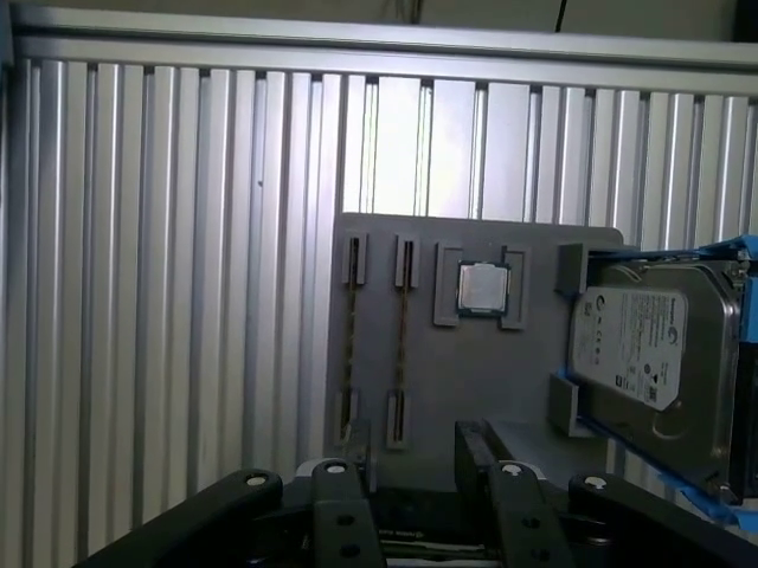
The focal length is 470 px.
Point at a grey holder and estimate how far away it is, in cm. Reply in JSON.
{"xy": [474, 380], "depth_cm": 33.5}
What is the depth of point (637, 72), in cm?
33.4
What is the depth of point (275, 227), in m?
0.337
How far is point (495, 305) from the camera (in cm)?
32.2
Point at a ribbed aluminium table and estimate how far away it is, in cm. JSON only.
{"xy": [179, 296], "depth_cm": 33.8}
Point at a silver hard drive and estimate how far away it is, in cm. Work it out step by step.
Position in the image: (647, 342)
Edges: (654, 462), (658, 261)
Size in the image = √((658 − 654)² + (462 − 261)²) = 201 px
True size ≈ 10.1 cm
Depth = focal length × true size ÷ size in the image = 470 × 10.1 ÷ 201 = 23.6 cm
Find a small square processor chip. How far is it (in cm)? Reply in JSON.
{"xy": [480, 289], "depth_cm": 32.1}
